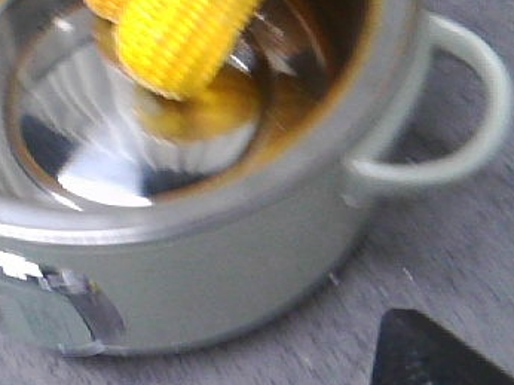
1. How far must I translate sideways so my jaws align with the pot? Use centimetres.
left by 1.7 cm
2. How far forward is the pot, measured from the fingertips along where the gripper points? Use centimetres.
about 11.3 cm
